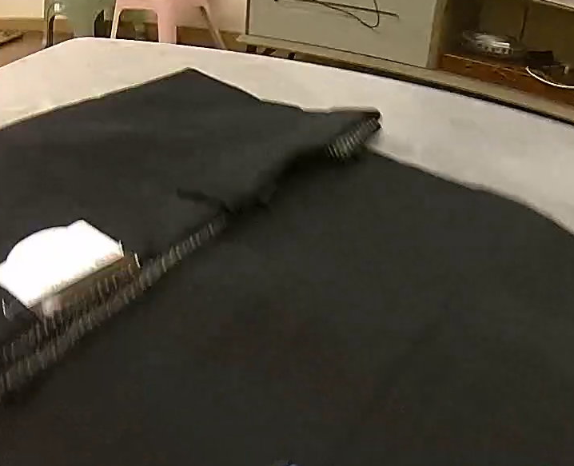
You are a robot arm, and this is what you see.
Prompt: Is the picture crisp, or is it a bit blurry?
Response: Somewhat blurry

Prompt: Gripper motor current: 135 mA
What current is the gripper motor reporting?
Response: 135 mA

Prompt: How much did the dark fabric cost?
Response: I can't tell its price from a photo.

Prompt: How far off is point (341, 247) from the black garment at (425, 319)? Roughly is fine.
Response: 6 centimeters

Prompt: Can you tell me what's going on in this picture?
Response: A dark piece of fabric, partly folded over, lies on a pale tabletop with a bright white object resting on it and some furniture in the background.

